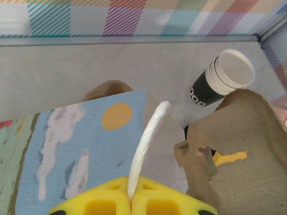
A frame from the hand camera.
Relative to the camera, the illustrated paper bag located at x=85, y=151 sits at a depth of 7 in.
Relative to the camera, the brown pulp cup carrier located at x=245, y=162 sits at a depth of 5 in.
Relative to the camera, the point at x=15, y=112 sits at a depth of 15 in.
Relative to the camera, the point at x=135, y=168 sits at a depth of 3 in.
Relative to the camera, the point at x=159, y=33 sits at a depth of 25 in.
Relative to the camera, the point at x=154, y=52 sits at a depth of 23 in.
